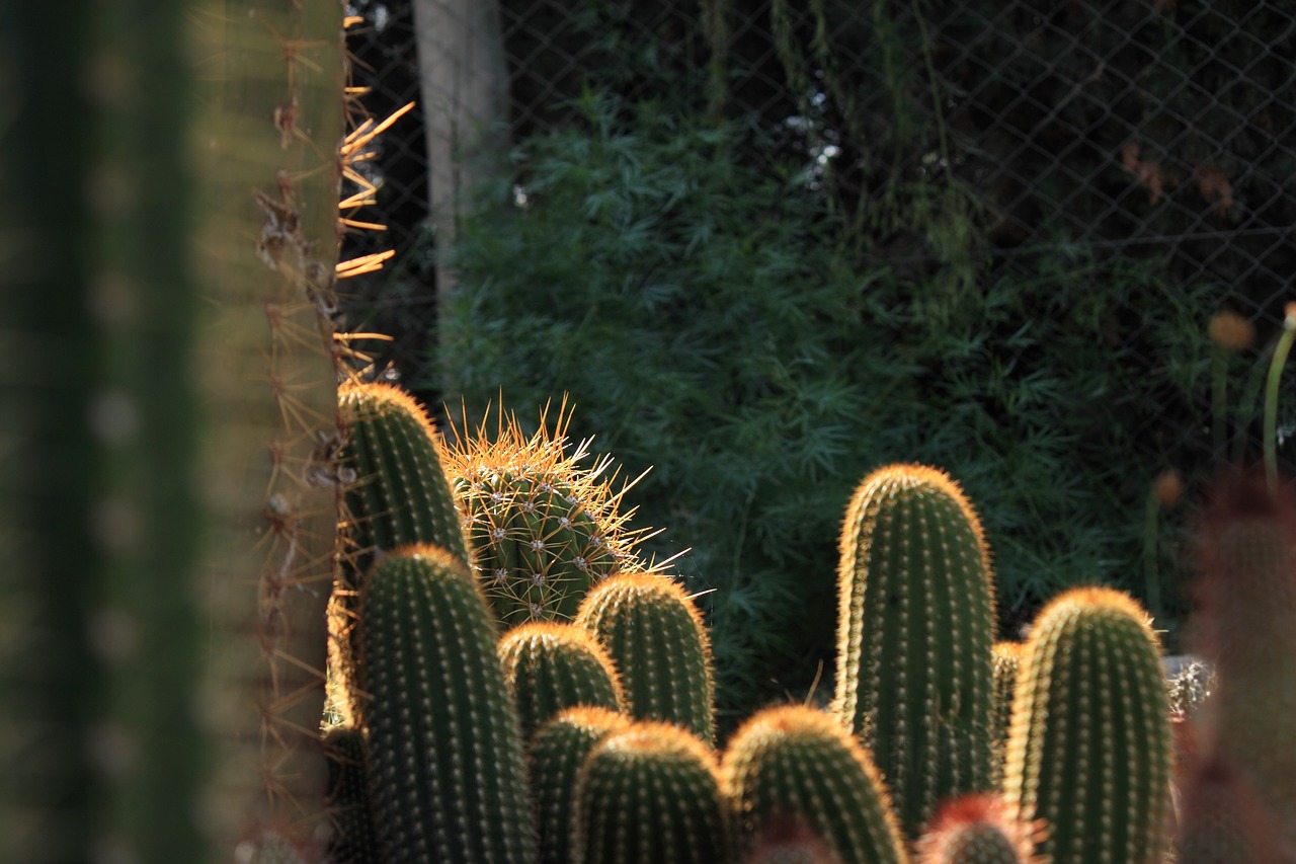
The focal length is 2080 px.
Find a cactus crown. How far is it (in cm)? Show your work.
Pixel: (540, 516)
Edge pixels: (487, 416), (578, 604)
Apparent size = sqrt((578 - 487)**2 + (604 - 416)**2) = 209 px
True size ~ 20.3 cm
Distance = focal length * true size / apparent size = 2080 * 20.3 / 209 = 202.0 cm
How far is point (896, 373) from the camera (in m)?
3.922
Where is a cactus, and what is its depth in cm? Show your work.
Pixel: (916, 636)
Edge pixels: (903, 465), (916, 831)
Apparent size = sqrt((916 - 903)**2 + (831 - 465)**2) = 366 px
True size ~ 29.5 cm
Distance = focal length * true size / apparent size = 2080 * 29.5 / 366 = 167.7 cm
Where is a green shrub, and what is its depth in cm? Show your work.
Pixel: (806, 375)
Edge pixels: (457, 264), (1150, 479)
Apparent size = sqrt((1150 - 457)**2 + (479 - 264)**2) = 726 px
True size ~ 136.7 cm
Distance = focal length * true size / apparent size = 2080 * 136.7 / 726 = 391.6 cm
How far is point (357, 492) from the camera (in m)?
1.677
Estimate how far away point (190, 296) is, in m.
1.133
